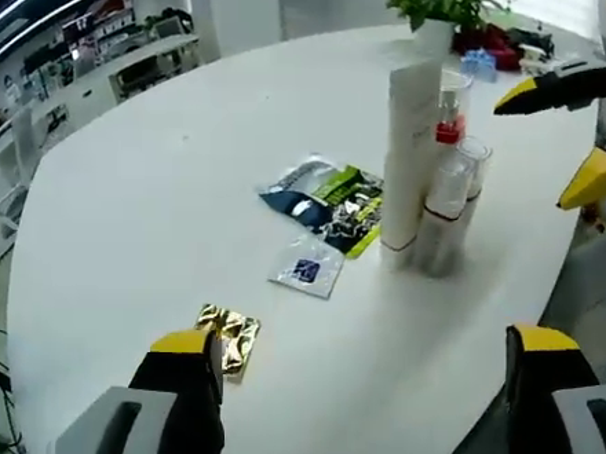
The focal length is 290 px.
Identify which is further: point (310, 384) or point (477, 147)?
point (310, 384)

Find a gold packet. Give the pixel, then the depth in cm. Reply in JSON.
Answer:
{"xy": [230, 336], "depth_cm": 24.5}

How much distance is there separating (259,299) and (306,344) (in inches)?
2.50

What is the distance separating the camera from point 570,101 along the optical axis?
14.6 centimetres

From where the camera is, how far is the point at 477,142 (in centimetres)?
19.0

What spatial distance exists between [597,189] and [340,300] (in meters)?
0.221

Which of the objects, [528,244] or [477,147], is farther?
[528,244]

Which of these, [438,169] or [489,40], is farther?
[489,40]

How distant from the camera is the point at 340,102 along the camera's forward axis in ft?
1.740

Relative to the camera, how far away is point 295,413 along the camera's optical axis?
0.194m

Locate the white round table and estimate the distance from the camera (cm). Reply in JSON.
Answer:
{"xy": [132, 200], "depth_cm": 40.7}

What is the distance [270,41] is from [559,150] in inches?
116.93

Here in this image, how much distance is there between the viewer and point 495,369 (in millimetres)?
181

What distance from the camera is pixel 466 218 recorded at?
0.731 feet

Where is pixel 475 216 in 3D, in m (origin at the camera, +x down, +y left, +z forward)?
(-0.010, -0.197, 0.293)

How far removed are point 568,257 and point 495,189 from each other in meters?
0.136

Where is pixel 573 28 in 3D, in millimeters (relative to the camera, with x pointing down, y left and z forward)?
(-1325, -1728, 932)

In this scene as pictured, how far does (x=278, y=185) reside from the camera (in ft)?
1.236

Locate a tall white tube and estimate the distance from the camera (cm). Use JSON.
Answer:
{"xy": [409, 163], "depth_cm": 17.7}

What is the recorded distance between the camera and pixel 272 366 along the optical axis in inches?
8.77
